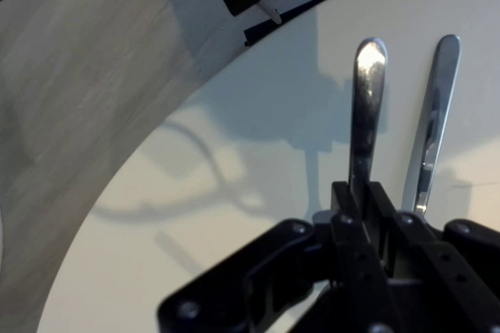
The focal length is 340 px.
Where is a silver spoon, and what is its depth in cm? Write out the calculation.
Pixel: (368, 93)
Opposite edges: (351, 121), (377, 124)
Span in pixels = √((377 − 351)² + (124 − 121)²) = 26 px
Actual span ≈ 1.2 cm
Distance from the camera = focal length × actual span / span in pixels = 340 × 1.2 / 26 = 15.7 cm
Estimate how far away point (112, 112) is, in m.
1.130
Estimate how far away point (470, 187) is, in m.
0.222
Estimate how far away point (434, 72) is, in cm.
21.0
